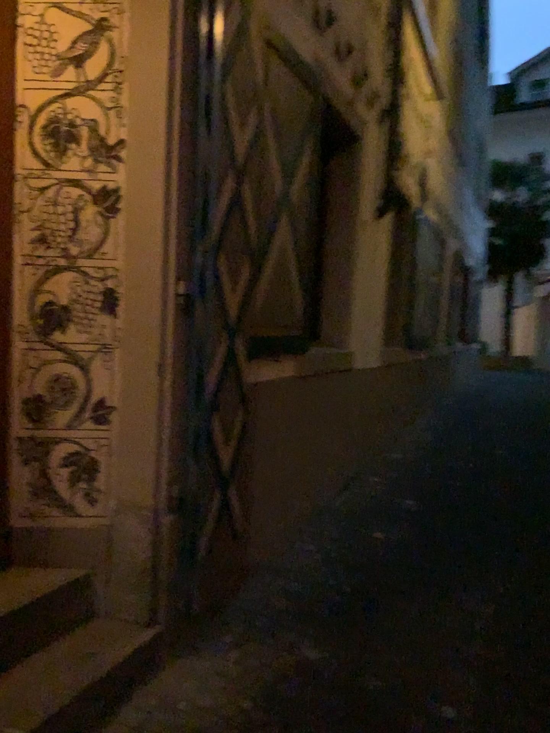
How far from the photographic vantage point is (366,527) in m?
3.73

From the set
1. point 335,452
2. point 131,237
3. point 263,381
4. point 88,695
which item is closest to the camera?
point 88,695

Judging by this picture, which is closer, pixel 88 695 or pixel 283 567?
pixel 88 695

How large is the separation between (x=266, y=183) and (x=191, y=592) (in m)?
1.74

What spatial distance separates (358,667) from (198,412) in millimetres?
1149

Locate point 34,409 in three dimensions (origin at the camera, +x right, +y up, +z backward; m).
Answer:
(-0.88, -0.19, -2.24)

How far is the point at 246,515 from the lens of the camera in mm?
2756

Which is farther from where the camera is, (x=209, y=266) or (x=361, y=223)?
(x=361, y=223)

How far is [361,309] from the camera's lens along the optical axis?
15.2 ft

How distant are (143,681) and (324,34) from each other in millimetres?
3386

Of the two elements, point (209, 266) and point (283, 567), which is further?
point (283, 567)

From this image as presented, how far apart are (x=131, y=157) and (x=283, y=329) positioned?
1.28m

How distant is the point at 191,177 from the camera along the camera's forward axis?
2.18 metres

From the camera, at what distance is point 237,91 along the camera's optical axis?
7.38 feet

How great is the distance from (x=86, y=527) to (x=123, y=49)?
1.74 metres

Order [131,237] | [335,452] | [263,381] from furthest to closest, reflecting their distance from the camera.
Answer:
[335,452], [263,381], [131,237]

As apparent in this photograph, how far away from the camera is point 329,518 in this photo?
3.84m

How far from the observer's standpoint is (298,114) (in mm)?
3082

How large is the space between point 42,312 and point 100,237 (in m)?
0.35

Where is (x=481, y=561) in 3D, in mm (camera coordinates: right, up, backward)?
(1132, -1107, -3311)

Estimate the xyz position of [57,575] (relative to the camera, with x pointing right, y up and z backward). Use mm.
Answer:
(-773, -775, -2164)

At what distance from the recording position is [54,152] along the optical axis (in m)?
2.18

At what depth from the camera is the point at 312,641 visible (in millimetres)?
2461
